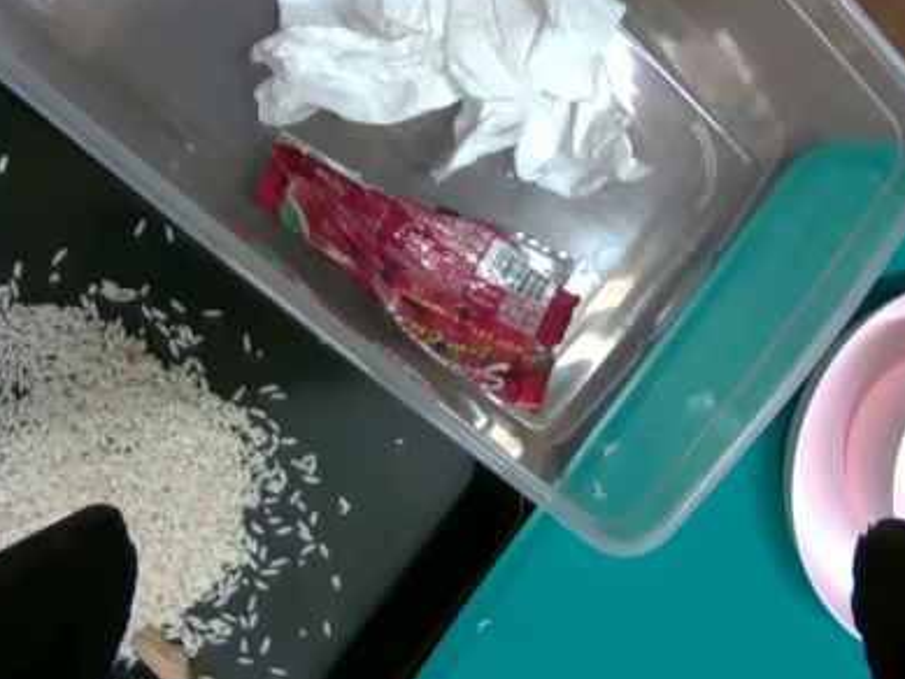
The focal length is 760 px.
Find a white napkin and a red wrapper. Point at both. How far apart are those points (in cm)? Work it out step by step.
White napkin: at (440, 19), depth ≈ 26.2 cm
Red wrapper: at (466, 287), depth ≈ 30.5 cm
Offset across the image ≈ 9.3 cm
Depth offset = 30.5 − 26.2 = 4.3 cm
Total distance = √(offset across the image² + depth offset²) = √(9.3² + 4.3²) = 10.2 cm
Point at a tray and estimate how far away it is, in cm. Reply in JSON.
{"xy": [694, 619], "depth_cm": 35.5}
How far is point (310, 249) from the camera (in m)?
0.287
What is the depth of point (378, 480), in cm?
31.7
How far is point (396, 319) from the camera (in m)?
0.284
